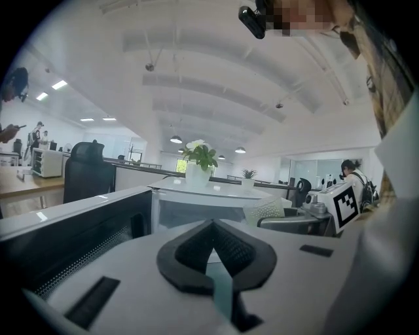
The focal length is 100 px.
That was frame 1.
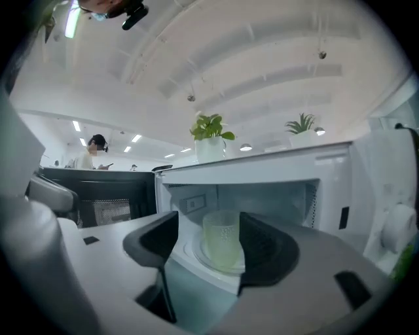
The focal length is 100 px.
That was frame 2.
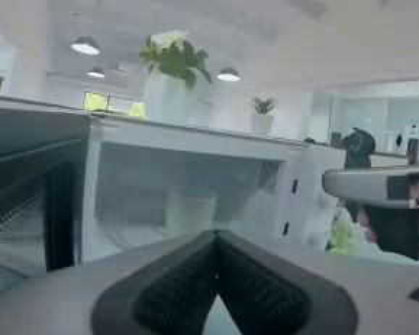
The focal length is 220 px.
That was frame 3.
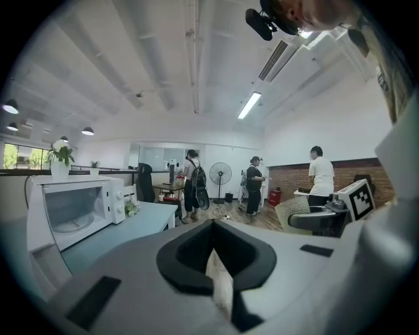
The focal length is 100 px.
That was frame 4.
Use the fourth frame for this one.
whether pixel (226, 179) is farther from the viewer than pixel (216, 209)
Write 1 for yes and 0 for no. 1
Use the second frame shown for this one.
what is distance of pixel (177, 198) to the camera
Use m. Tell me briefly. 0.27 metres or so.
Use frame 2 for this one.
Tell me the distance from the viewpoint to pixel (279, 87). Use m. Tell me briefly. Maybe 2.23 metres.
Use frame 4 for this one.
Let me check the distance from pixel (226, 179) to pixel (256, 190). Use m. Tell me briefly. I'd say 1.24 metres.
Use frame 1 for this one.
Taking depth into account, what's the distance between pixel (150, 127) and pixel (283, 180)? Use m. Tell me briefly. Somewhere around 6.84 metres.
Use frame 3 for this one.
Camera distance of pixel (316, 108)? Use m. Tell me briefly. Maybe 4.50 metres.
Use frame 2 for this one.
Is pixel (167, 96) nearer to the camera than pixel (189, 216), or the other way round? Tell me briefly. The nearer one is pixel (189, 216).
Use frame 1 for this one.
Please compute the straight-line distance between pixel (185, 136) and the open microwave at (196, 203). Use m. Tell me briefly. They're about 5.44 metres apart.
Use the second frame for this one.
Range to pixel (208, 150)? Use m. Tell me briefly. About 0.22 metres from the camera.
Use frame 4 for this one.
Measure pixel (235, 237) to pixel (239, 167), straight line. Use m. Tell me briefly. Close to 3.75 metres.
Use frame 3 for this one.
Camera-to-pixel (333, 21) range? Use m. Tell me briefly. It's roughly 3.19 metres from the lens.
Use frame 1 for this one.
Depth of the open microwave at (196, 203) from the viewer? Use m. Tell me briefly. Maybe 0.24 metres.
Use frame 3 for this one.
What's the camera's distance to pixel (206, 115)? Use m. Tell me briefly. About 6.20 metres.
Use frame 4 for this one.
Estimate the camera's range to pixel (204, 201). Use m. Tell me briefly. Roughly 2.01 metres from the viewpoint.
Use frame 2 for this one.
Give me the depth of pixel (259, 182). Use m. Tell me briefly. I'd say 0.10 metres.
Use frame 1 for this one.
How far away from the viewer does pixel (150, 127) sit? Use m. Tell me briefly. 4.28 metres from the camera.
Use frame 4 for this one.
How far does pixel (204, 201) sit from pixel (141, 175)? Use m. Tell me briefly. That's roughly 1.30 metres.
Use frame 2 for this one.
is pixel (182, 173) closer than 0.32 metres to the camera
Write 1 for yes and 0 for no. 1
